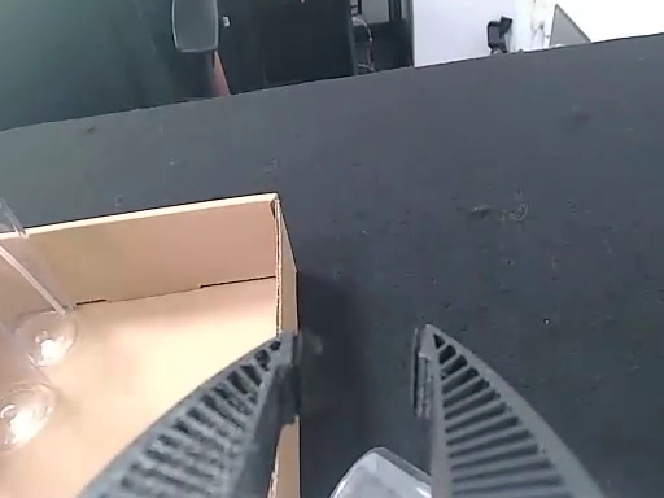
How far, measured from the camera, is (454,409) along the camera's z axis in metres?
0.108

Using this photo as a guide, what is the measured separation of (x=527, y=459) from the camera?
9.4 centimetres

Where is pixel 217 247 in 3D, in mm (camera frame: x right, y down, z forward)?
(-55, -1, 281)

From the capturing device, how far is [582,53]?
0.417m

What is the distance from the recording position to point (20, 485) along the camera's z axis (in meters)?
0.243

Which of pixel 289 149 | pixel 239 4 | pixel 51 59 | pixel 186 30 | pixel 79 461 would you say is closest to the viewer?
pixel 79 461

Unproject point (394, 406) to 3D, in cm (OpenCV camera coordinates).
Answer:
(2.6, 6.5, 24.1)

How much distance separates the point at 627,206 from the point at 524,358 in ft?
0.370

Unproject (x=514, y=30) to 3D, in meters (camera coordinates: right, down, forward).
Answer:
(0.473, -0.568, 1.520)

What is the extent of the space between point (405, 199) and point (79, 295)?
0.180m

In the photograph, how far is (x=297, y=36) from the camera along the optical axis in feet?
5.255

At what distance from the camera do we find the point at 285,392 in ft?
0.405

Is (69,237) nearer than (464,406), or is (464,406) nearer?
(464,406)

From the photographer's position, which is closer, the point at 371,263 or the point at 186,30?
the point at 371,263

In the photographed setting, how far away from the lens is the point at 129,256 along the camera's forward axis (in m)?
0.284

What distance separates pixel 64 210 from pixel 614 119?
1.135ft

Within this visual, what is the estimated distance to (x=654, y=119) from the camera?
1.148 ft

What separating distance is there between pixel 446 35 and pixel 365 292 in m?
1.585

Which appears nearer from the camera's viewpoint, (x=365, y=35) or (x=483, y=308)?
(x=483, y=308)

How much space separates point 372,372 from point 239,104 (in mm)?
262

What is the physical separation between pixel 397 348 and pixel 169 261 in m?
0.117

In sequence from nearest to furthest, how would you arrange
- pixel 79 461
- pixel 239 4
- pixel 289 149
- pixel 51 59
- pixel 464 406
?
pixel 464 406 < pixel 79 461 < pixel 289 149 < pixel 51 59 < pixel 239 4

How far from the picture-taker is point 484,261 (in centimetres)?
29.1
